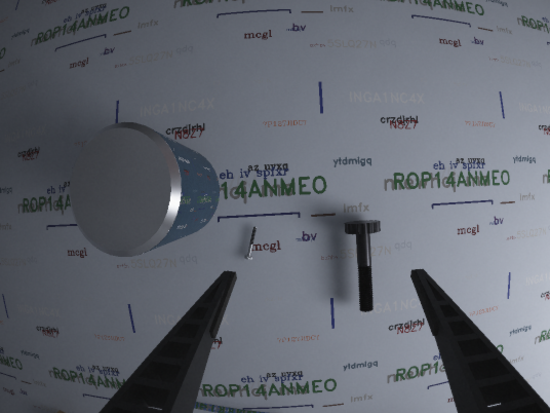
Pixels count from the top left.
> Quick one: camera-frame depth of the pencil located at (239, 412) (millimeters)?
The pencil located at (239, 412) sits about 271 millimeters away.
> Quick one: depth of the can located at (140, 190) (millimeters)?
The can located at (140, 190) sits about 163 millimeters away.
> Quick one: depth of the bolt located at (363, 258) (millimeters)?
The bolt located at (363, 258) sits about 249 millimeters away.
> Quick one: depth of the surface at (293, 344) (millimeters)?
The surface at (293, 344) sits about 274 millimeters away.
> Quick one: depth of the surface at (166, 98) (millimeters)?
The surface at (166, 98) sits about 271 millimeters away.
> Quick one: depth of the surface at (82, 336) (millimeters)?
The surface at (82, 336) sits about 281 millimeters away.
